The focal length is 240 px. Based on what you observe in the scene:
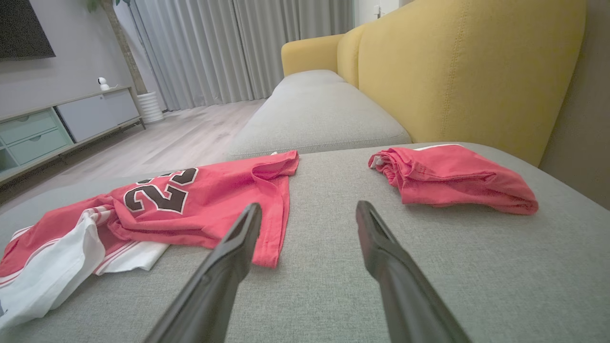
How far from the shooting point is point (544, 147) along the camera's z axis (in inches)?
22.72

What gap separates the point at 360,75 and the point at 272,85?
249.3cm

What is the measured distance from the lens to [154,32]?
10.705 feet

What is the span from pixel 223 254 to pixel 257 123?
809 mm

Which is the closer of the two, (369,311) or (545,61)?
(369,311)

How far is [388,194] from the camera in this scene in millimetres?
313

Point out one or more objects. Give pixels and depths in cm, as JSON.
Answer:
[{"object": "garment", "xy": [190, 204], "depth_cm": 31.6}]

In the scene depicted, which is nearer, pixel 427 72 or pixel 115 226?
pixel 115 226

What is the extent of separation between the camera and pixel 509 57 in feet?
1.55

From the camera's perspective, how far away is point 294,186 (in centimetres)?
35.5

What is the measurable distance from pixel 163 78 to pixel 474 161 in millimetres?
4428

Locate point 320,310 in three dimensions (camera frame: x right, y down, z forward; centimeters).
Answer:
(1.3, 10.1, 19.5)

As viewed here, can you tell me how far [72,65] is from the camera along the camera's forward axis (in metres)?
2.16

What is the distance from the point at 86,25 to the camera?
2.30m

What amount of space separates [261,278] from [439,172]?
225mm

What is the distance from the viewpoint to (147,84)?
3348mm

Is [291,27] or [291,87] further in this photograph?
[291,27]

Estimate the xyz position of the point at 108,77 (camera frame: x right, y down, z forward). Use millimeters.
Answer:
(-2236, -1286, 2574)
